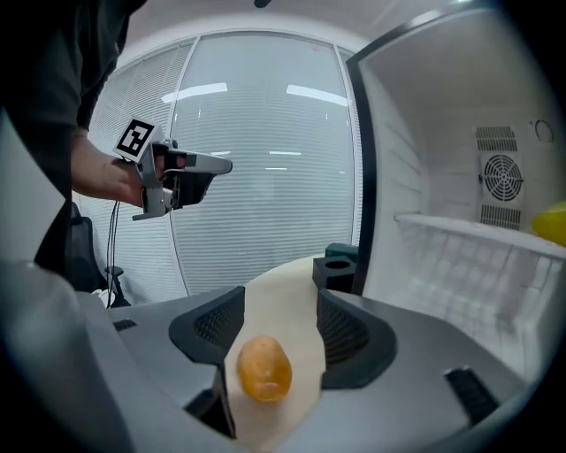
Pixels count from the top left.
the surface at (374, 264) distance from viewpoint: 15.2 centimeters
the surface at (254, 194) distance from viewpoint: 68.2 centimeters
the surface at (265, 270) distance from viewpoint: 76.1 centimeters
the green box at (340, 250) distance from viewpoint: 44.1 centimeters
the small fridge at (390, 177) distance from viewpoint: 13.8 centimeters
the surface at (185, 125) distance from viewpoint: 54.9 centimeters
